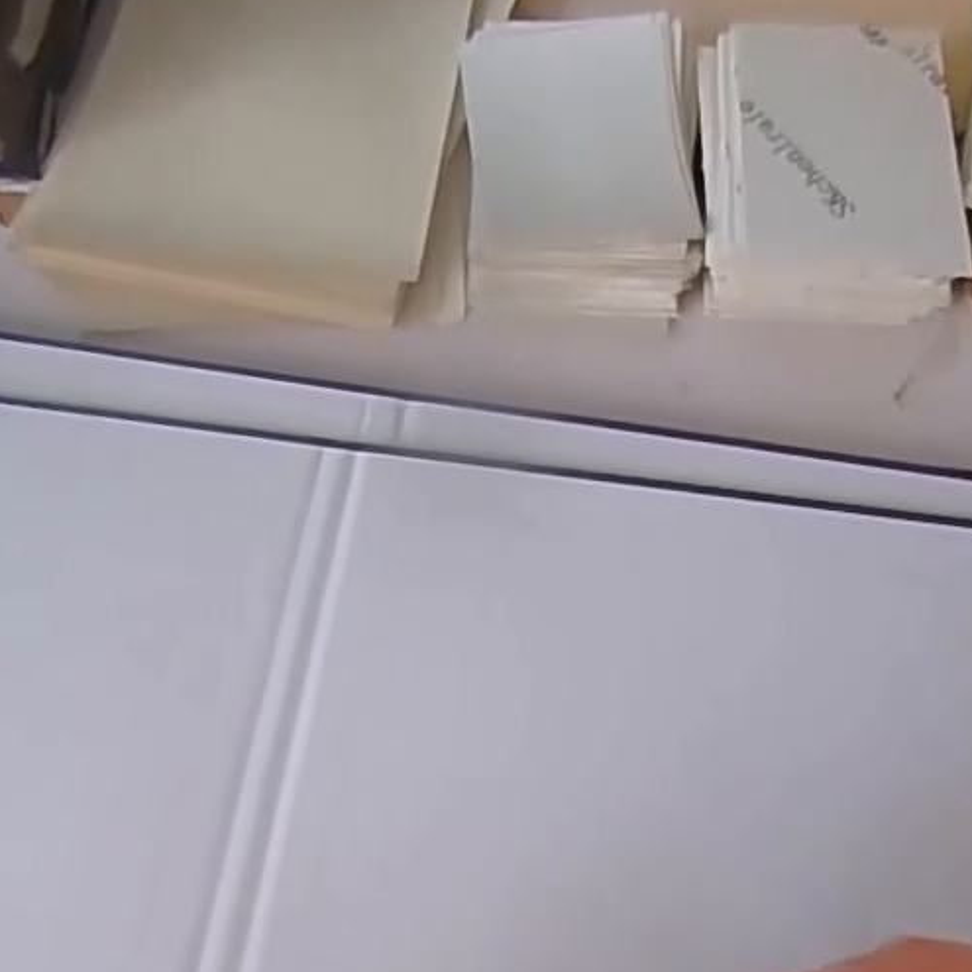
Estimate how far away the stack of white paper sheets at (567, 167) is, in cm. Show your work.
Opposite edges: (588, 17), (588, 318)
True span ≈ 12.2 cm
Apparent span = 318 - 17 = 301 px
Focal length ≈ 1140 px
Distance from the camera = focal length * true span / apparent span = 1140 * 12.2 / 301 = 46.2 cm
